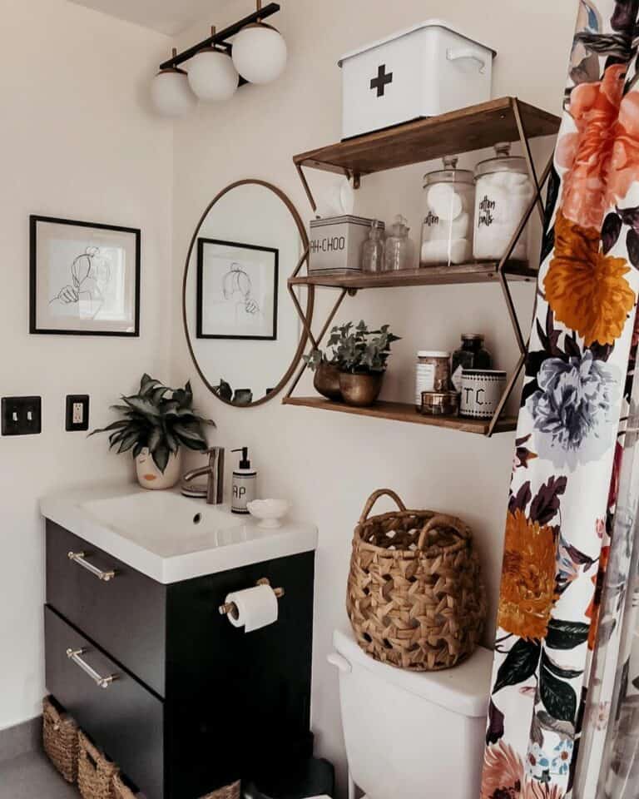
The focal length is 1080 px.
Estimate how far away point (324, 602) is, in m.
2.71
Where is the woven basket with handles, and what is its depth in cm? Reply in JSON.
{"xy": [414, 587], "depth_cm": 215.0}
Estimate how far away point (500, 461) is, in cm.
226.3
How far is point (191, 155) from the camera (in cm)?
318.5
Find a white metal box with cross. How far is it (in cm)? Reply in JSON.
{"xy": [412, 76], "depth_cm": 213.8}
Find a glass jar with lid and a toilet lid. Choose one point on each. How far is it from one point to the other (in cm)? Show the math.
Glass jar with lid: at (501, 205), depth ≈ 205.0 cm
Toilet lid: at (431, 684), depth ≈ 214.4 cm
Difference in the image plane ≈ 94.4 cm
Depth difference = 214.4 - 205.0 = 9.4 cm
Distance = sqrt(difference in the image plane^2 + depth difference^2) = sqrt(94.4^2 + 9.4^2) = 94.9 cm
